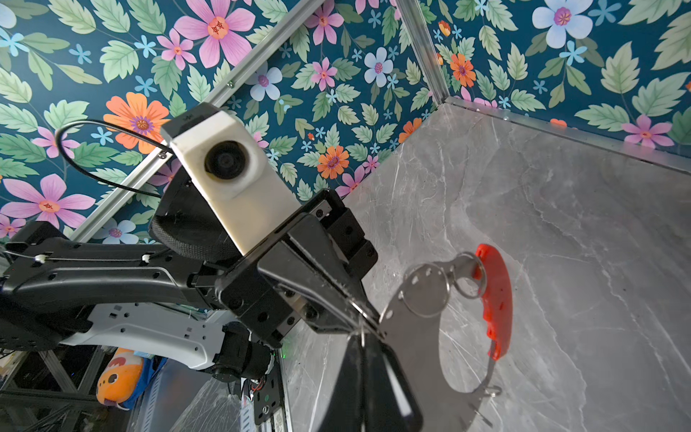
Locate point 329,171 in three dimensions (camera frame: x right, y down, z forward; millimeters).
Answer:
(-101, -110, 752)

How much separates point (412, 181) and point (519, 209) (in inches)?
9.61

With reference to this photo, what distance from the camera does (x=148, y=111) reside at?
0.515m

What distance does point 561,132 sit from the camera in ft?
1.542

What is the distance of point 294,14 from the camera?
521 millimetres

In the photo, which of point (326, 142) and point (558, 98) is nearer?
point (558, 98)

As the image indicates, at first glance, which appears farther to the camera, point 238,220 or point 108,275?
point 108,275

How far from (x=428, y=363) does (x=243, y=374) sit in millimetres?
524

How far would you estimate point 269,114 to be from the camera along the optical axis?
61.0cm

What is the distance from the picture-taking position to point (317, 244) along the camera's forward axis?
0.143 metres

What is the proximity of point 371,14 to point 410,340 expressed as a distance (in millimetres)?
696

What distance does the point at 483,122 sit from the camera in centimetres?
58.2

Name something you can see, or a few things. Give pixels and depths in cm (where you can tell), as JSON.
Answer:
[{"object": "orange plush toy", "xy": [120, 377], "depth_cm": 70.0}, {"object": "red bar", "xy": [495, 299]}, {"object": "keys", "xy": [396, 389]}]

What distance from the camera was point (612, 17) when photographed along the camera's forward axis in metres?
0.315

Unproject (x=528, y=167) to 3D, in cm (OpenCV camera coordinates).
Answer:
(31.1, -7.3, 45.6)

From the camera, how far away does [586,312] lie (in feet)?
1.012

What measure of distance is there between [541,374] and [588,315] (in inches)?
3.65

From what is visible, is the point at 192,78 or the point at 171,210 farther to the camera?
the point at 192,78
